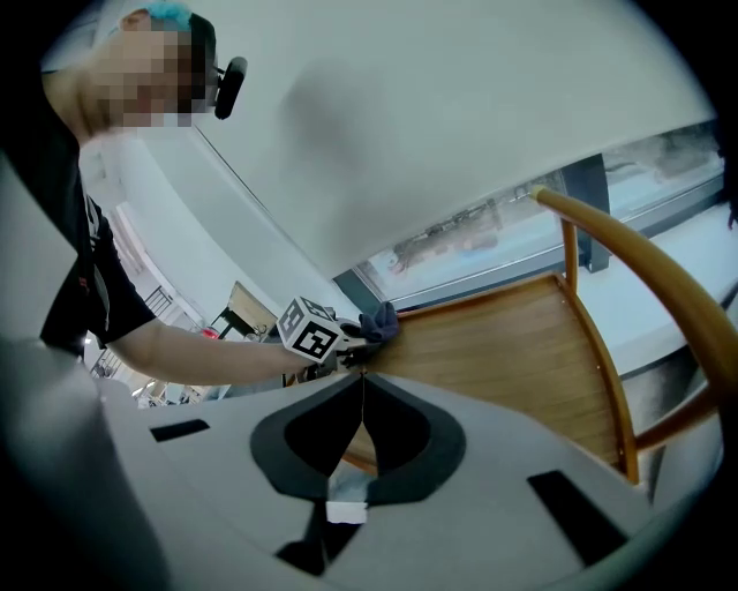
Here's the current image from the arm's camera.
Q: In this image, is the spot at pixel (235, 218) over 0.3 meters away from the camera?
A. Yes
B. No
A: A
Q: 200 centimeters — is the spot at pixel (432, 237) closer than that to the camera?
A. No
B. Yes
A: B
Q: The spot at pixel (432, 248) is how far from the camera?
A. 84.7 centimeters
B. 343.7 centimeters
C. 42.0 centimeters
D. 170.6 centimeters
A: A
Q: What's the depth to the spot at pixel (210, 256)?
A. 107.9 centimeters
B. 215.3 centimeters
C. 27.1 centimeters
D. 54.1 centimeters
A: D
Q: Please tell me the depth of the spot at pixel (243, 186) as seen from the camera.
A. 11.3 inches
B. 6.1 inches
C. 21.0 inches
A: C
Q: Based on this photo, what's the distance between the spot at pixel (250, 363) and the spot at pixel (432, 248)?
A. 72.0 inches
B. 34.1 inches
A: B
